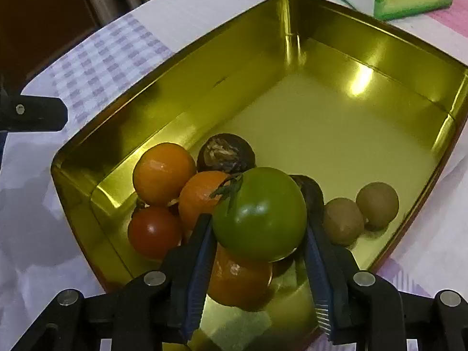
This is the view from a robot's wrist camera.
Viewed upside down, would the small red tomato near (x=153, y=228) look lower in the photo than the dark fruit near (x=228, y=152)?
No.
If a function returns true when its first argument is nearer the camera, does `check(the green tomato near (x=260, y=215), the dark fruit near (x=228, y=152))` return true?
Yes.
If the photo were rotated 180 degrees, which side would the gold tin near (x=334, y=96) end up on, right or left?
Left.
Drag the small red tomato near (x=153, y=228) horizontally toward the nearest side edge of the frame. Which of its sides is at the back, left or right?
Right.
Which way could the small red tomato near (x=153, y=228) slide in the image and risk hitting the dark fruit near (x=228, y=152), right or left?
Right.
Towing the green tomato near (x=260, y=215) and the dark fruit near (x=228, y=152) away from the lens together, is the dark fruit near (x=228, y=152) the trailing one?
No.
